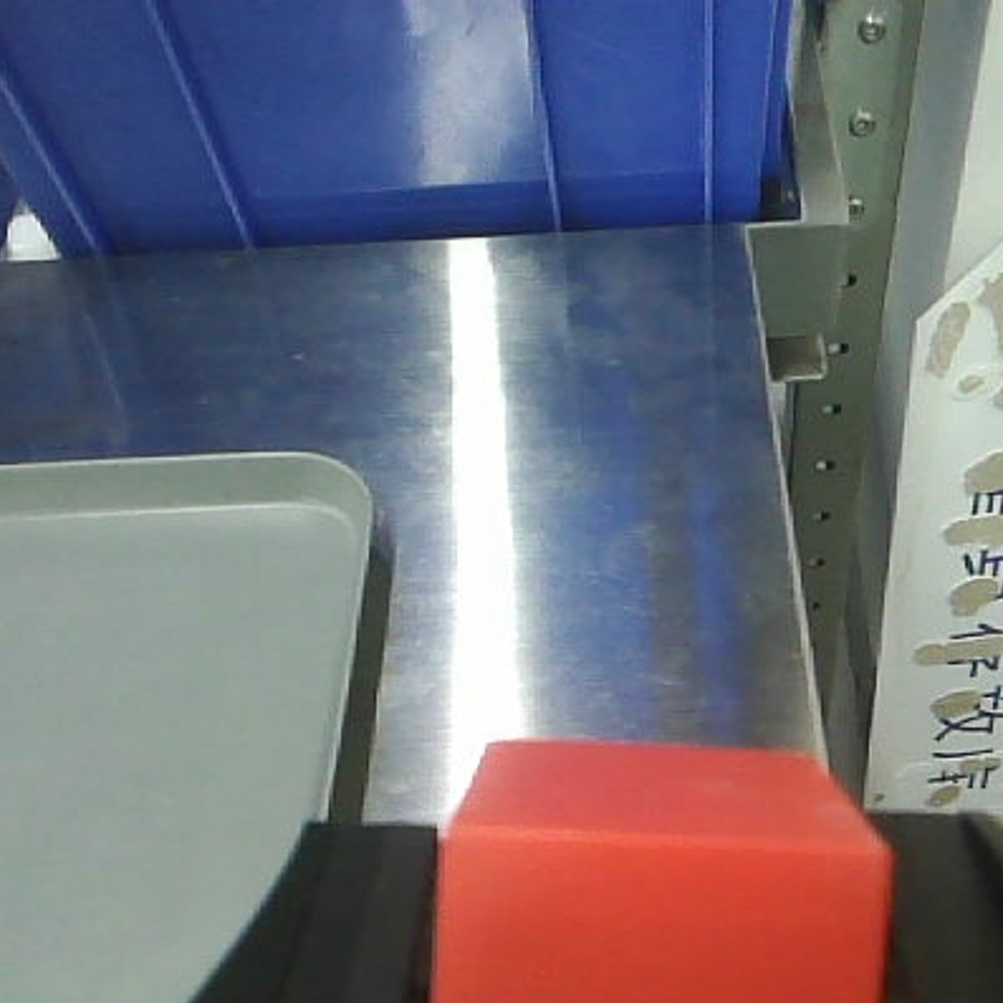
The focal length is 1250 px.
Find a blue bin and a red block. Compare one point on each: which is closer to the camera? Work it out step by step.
Blue bin: pixel (152, 125), depth ≈ 49.7 cm
Red block: pixel (663, 910), depth ≈ 8.4 cm
Compare the depths: 8.4 < 49.7
Closer to the camera: red block
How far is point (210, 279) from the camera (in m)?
0.522
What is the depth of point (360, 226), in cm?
54.1
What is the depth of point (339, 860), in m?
0.099
